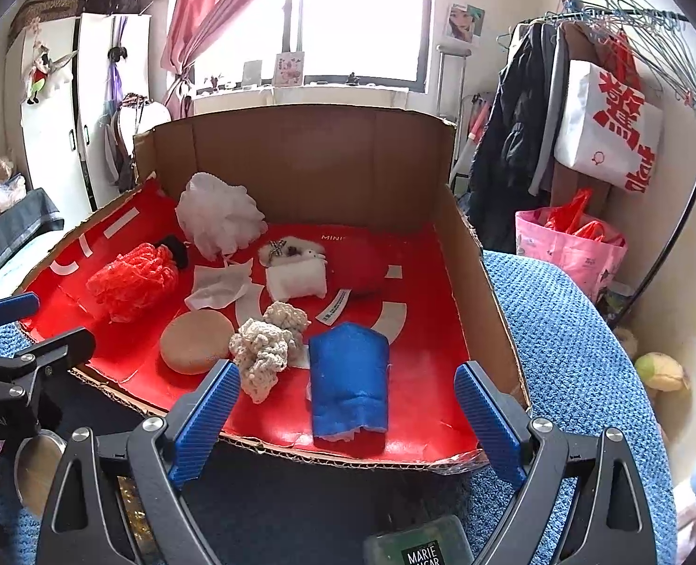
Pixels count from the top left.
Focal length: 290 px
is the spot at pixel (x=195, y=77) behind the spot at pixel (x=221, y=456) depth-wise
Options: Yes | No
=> Yes
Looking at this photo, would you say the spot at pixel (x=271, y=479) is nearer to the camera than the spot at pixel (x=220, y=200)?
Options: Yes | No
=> Yes
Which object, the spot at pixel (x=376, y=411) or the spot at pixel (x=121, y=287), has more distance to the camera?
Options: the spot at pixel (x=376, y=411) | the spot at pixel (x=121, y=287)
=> the spot at pixel (x=121, y=287)
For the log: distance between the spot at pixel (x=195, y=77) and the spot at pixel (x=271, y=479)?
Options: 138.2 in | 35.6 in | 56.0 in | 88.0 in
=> 88.0 in
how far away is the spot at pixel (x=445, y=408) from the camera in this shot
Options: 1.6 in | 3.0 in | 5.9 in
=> 5.9 in
